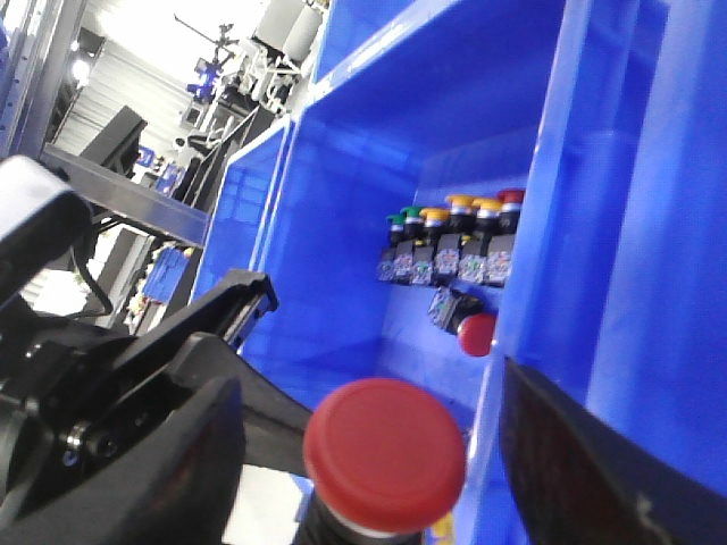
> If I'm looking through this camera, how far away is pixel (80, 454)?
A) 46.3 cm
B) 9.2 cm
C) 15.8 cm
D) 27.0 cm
C)
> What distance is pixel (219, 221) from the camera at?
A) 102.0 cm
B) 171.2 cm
A)
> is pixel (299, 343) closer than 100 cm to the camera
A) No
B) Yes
B)
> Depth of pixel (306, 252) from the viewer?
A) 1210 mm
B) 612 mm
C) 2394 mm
B)
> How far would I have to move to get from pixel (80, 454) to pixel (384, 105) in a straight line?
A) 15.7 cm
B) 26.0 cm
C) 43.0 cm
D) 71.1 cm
C)
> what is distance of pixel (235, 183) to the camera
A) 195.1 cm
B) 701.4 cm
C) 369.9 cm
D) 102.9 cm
D)
